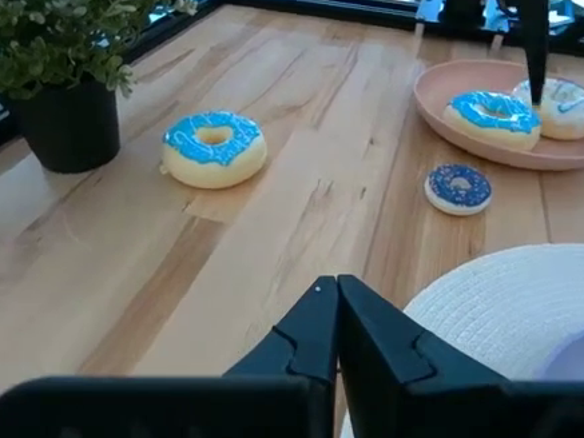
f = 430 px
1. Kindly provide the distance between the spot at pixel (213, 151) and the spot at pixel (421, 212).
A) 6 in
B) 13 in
A
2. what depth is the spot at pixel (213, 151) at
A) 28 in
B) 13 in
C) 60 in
B
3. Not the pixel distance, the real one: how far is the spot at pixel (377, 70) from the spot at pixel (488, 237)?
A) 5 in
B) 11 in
B
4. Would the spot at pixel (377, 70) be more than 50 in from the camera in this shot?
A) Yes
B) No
B
